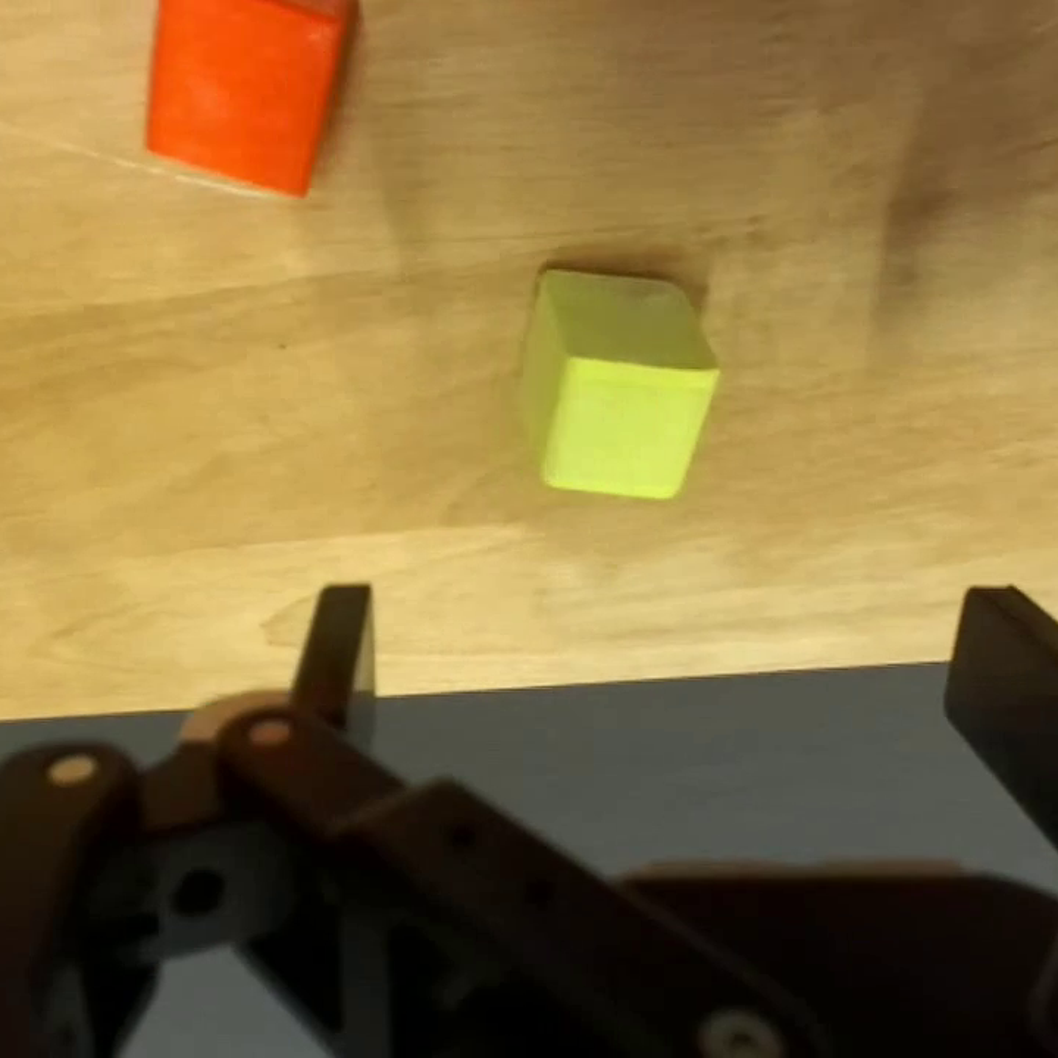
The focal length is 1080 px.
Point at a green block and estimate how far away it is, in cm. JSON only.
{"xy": [616, 357], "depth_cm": 19.6}
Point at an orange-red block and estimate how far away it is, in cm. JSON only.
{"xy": [244, 71], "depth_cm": 17.2}
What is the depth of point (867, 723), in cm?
35.0
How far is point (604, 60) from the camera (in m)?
0.185
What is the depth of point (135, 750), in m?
0.358
